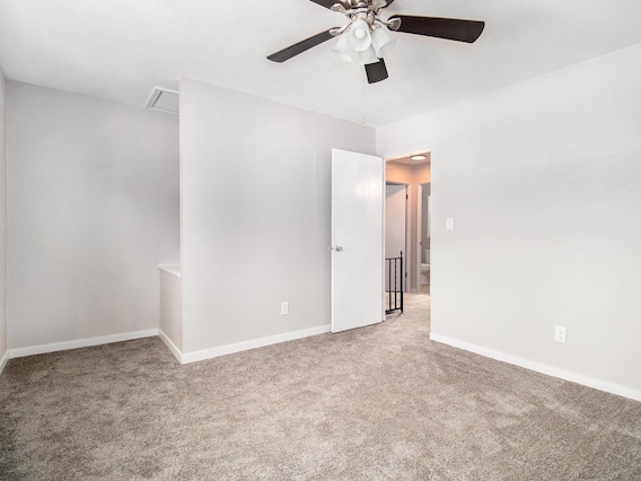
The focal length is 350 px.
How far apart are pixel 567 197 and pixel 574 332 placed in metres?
1.03

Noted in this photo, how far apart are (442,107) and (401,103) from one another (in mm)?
448

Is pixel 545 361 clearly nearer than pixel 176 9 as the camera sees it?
No

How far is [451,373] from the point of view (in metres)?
2.78

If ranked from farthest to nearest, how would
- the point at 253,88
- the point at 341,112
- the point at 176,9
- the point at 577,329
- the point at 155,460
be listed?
the point at 341,112 → the point at 253,88 → the point at 577,329 → the point at 176,9 → the point at 155,460

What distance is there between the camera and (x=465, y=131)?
3365 millimetres

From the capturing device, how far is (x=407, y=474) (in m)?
1.62

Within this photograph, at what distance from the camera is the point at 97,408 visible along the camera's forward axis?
2310 millimetres

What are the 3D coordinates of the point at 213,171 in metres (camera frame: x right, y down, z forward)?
(-0.94, -0.62, 3.18)

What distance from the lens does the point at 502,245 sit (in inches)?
121

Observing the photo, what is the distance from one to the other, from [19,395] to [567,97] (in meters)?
4.48

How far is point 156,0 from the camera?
2.03 metres

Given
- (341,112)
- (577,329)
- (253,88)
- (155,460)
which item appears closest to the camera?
(155,460)

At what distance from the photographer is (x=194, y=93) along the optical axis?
121 inches

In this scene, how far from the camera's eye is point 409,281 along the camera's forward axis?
21.6 feet

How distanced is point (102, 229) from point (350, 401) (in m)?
2.95

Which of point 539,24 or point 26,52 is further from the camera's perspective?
point 26,52

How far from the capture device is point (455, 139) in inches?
136

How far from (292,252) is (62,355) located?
7.48 feet

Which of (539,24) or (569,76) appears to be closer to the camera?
(539,24)

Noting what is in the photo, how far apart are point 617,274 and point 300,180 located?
281cm

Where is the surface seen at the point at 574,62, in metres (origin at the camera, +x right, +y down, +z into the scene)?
(1.90, -1.33, 2.56)

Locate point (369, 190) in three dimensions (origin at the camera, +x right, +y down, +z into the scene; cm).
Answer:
(58, -59, 412)
